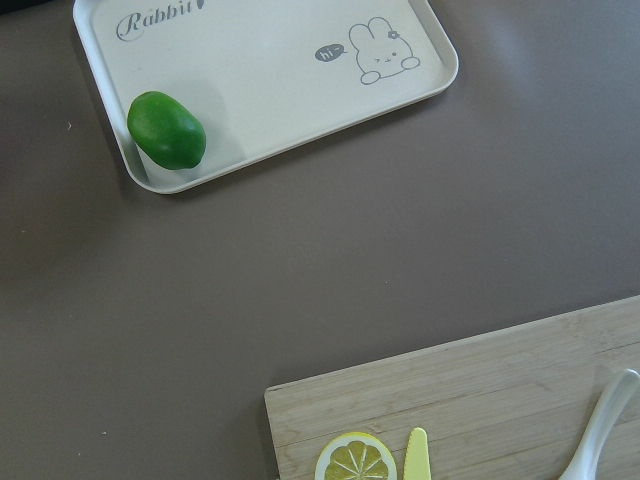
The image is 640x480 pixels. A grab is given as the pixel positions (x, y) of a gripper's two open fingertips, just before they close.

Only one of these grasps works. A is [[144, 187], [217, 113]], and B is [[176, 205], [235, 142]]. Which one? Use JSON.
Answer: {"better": "A", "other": "slips"}

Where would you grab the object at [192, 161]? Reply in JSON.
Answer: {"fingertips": [[139, 168], [200, 112]]}

